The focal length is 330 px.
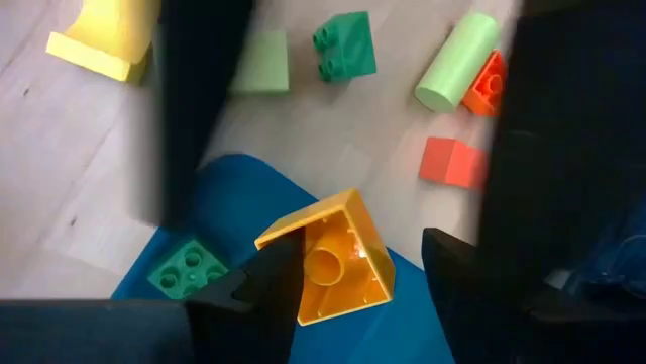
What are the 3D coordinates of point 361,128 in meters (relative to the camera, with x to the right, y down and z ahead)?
(0.024, -0.038, 0.218)

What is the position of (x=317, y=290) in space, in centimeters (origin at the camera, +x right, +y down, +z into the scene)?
(-0.3, 3.5, 10.8)

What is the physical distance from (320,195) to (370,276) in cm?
11.5

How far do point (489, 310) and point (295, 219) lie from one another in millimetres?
58

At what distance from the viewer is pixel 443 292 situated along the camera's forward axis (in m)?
0.088

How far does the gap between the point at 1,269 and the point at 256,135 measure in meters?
0.144

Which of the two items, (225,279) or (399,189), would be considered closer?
(225,279)

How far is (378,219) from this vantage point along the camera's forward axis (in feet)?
0.778

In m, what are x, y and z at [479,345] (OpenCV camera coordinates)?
(0.034, 0.035, 0.071)

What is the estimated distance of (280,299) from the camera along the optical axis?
7.3cm

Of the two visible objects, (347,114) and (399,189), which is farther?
(399,189)

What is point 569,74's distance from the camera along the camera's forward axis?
49 millimetres

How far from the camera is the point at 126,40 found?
0.503 ft

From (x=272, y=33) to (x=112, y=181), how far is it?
11.3 cm

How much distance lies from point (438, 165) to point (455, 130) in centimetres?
3.9

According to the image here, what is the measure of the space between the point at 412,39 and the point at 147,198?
19.2cm

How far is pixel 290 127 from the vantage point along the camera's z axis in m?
0.201

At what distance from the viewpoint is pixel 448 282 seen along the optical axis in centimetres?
8.5

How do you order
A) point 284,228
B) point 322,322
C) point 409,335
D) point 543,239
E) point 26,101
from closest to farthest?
1. point 543,239
2. point 284,228
3. point 26,101
4. point 322,322
5. point 409,335

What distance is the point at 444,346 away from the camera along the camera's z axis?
287 mm

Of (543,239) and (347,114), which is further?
(347,114)

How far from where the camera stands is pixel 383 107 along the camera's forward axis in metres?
0.220

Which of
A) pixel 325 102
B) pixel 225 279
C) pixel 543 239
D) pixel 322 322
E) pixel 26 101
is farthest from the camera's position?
pixel 322 322
